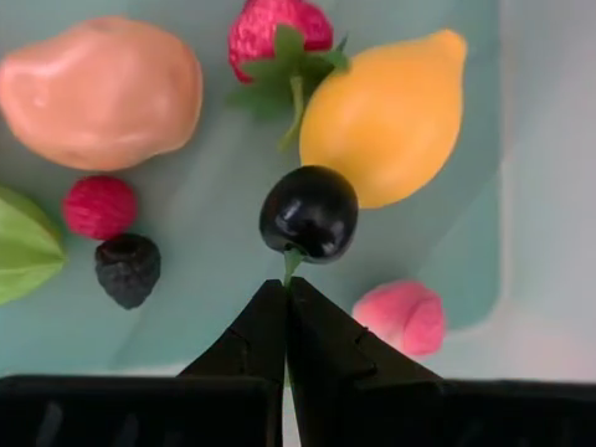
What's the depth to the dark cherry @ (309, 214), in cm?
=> It's 9.4 cm away.
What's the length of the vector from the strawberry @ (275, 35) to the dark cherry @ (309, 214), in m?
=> 0.051 m
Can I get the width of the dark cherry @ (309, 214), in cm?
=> 2.3 cm, roughly.
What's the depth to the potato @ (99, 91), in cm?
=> 10.7 cm, roughly.
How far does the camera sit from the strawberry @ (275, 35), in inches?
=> Somewhere near 4.2 in.
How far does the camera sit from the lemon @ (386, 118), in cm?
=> 10.5 cm.
